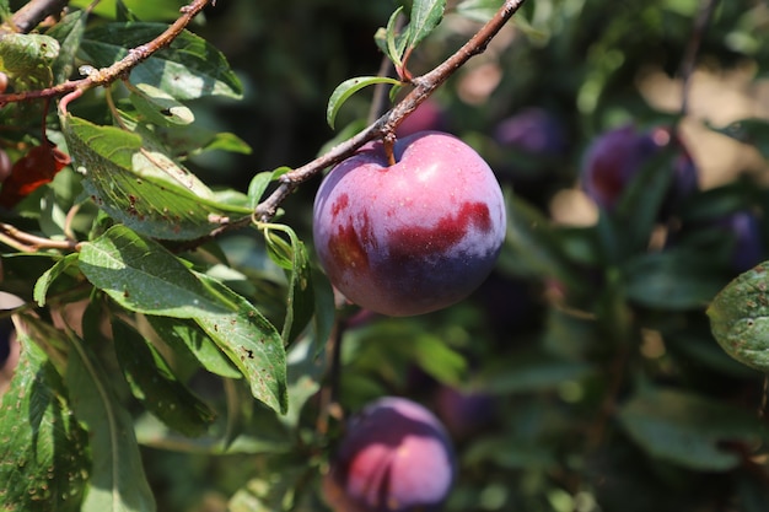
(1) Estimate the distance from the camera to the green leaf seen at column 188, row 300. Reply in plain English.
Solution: Looks like 34.5 cm.
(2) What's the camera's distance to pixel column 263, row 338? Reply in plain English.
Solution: Pixel column 263, row 338 sits about 35.1 cm away.
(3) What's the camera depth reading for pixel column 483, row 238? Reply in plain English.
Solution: It's 36.5 cm away.
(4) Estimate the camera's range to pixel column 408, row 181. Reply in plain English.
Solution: Maybe 35.7 cm.
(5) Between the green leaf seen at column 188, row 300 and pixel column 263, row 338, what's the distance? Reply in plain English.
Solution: approx 2.4 cm
